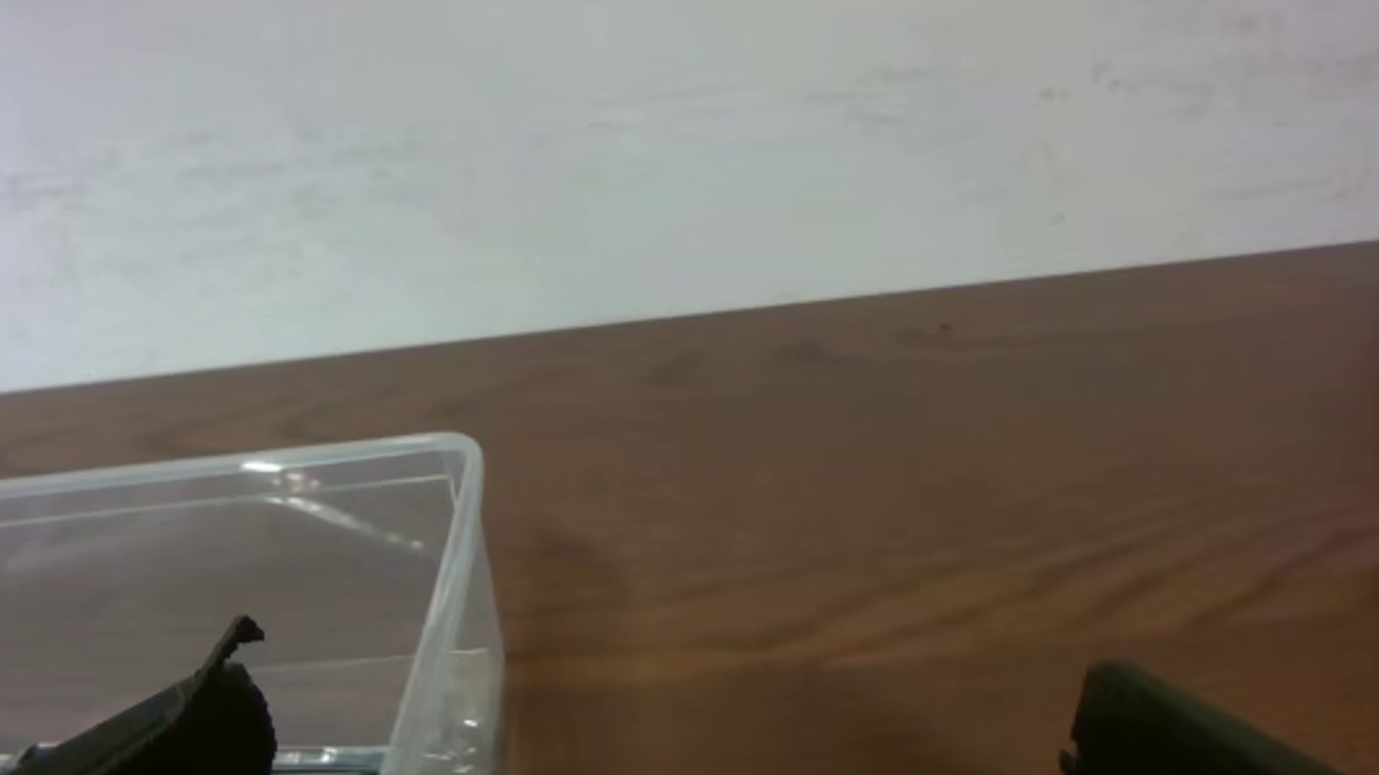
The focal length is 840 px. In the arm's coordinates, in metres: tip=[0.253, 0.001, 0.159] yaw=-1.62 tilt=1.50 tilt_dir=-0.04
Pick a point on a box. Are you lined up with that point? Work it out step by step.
Box: pixel (45, 592)
Where the gripper would land if lowered straight down: below the picture
Error right in the picture ≈ -0.258 m
Error up in the picture ≈ 0.185 m
Picture right, in the arm's axes = (cos(yaw), sin(yaw)) = (cos(-1.62), sin(-1.62)) = (-0.049, -0.999)
Picture up, in the arm's axes = (-sin(yaw), cos(yaw)) = (0.999, -0.049)
Move = error right × picture right + error up × picture up = -0.258 × (-0.049, -0.999) + 0.185 × (0.999, -0.049) = (0.197, 0.249) m
New position = tip + move = (0.253, 0.001) + (0.197, 0.249) = (0.450, 0.250) m
Length of the move = √(0.197² + 0.249²) = 0.318 m
Lined up (within 0.02 m)? 0.318 ≥ 0.02, so no
